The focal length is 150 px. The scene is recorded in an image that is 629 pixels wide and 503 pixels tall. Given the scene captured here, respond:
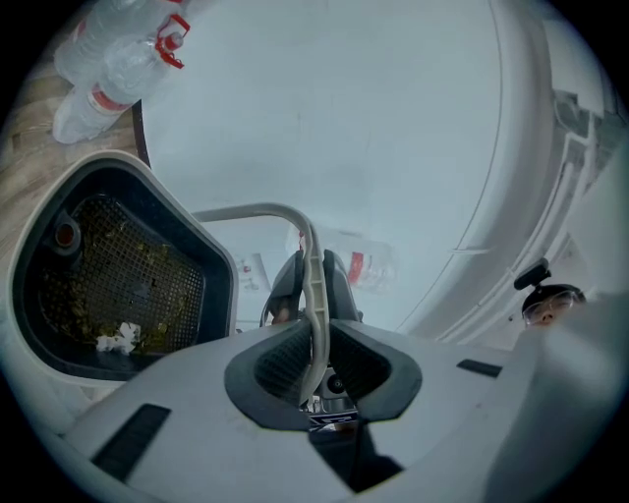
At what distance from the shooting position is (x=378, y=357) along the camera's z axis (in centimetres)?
6.0

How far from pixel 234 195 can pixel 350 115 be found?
0.618 metres

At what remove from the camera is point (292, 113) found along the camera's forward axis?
1.498 feet

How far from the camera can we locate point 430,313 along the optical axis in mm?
1624

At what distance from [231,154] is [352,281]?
0.766 m

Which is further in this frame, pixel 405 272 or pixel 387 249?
pixel 405 272

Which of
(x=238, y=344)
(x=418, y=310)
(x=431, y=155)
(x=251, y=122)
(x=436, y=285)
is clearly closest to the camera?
(x=238, y=344)

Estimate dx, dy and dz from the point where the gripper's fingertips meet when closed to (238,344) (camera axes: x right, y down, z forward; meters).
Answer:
(-0.050, -0.001, -0.042)

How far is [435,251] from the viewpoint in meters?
0.952

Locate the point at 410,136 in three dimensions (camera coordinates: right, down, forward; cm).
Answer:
(44.5, -53.8, 52.3)

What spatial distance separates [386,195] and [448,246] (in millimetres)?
775

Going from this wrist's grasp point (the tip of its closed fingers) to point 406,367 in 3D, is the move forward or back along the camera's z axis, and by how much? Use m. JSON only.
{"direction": "back", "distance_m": 0.062}

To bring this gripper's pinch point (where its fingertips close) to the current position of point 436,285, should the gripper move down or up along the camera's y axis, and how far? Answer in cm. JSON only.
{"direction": "down", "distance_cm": 30.0}

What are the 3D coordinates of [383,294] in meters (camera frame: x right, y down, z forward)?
(0.367, 0.237, 0.738)

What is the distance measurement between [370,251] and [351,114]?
0.607m

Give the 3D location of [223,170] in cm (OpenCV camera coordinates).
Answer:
(-40.3, -35.2, 54.5)

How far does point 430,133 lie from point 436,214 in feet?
1.600

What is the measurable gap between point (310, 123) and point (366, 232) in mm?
599

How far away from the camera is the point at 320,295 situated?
0.112 metres

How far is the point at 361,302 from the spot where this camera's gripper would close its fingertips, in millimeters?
1226

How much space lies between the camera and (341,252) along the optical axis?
623 millimetres

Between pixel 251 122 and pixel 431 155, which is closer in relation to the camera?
pixel 251 122

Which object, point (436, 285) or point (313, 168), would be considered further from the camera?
point (436, 285)

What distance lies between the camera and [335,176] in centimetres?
62.1

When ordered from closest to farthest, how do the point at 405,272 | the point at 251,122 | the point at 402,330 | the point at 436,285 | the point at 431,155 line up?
the point at 251,122
the point at 431,155
the point at 405,272
the point at 436,285
the point at 402,330

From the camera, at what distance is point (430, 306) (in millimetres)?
1478

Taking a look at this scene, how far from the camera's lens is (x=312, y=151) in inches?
21.76
